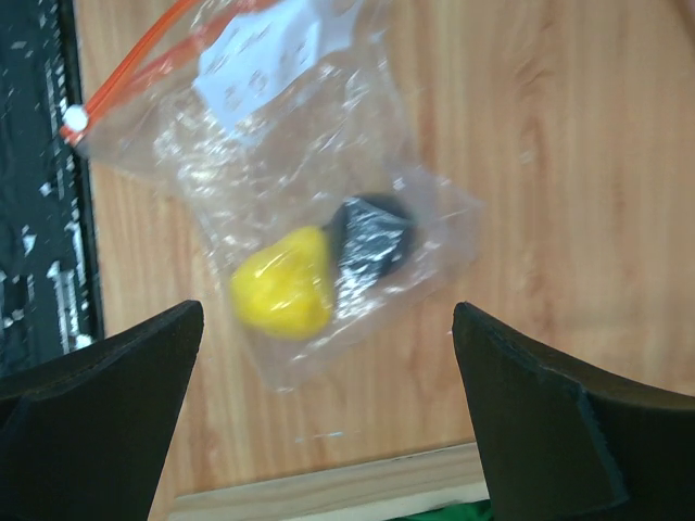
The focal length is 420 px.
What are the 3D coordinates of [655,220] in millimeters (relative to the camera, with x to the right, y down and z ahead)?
(282, -33, 379)

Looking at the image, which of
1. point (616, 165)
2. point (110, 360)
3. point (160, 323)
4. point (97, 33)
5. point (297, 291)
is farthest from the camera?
point (616, 165)

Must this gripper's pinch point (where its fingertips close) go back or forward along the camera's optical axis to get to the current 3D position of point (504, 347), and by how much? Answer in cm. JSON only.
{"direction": "back", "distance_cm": 4.6}

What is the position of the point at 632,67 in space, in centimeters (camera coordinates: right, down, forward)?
(25.1, -16.5, 36.4)

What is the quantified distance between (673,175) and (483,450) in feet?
1.271

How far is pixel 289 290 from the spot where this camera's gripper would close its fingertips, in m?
0.136

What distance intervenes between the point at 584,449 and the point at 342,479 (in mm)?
317

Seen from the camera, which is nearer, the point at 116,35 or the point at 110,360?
the point at 110,360

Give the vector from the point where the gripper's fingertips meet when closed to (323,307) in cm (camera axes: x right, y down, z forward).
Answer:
(-0.8, 1.5, 14.6)

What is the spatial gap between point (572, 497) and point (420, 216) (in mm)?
290

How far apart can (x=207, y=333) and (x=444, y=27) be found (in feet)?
1.034

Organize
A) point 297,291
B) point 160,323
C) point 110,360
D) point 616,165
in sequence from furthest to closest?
point 616,165
point 297,291
point 160,323
point 110,360

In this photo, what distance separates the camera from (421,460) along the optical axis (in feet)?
1.172

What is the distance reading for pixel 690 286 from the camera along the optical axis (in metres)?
0.389

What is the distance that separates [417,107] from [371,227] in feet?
0.415

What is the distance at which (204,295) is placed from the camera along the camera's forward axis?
0.339 meters

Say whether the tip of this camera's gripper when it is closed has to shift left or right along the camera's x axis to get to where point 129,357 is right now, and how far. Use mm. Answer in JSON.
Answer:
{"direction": "left", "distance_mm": 44}

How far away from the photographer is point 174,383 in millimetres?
126

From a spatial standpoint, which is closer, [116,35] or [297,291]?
[297,291]

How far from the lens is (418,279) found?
0.358m

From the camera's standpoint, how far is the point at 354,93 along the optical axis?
33.9 cm

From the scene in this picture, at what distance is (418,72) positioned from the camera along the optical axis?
1.126 feet

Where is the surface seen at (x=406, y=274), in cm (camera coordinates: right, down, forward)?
(5.2, 1.4, 35.6)

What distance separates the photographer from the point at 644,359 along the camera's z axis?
0.390 metres

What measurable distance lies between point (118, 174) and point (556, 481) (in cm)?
34.2

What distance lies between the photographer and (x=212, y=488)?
1.157 ft

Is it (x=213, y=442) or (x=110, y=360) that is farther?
(x=213, y=442)
